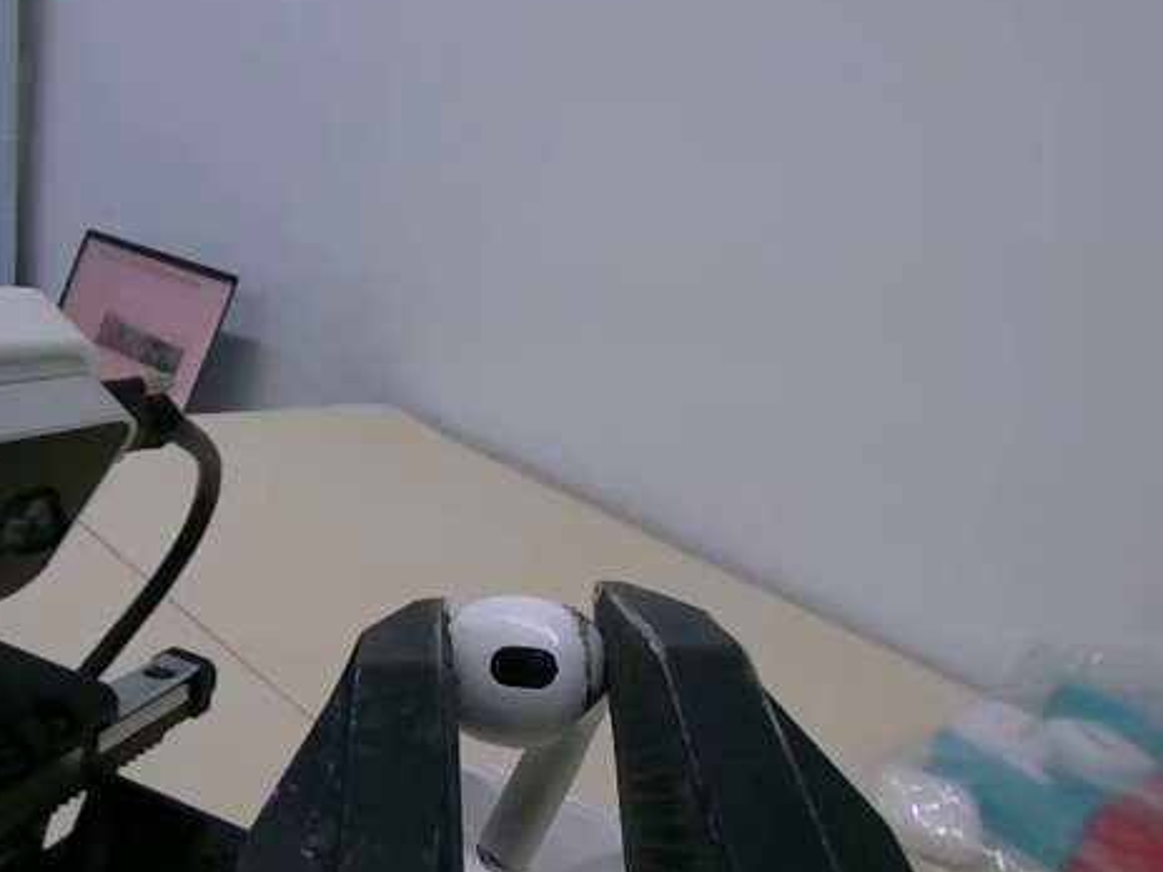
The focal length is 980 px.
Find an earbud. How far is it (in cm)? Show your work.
Location: (527, 655)
Endpoints: (477, 738), (594, 724)
Size in pixels = √((594 − 477)² + (738 − 724)²) = 118 px
Real size ≈ 1.2 cm
Depth = focal length × real size ÷ size in pixels = 980 × 1.2 ÷ 118 = 10.0 cm
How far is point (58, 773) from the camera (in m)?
0.15
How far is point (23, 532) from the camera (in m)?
0.14
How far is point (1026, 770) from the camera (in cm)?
45.8
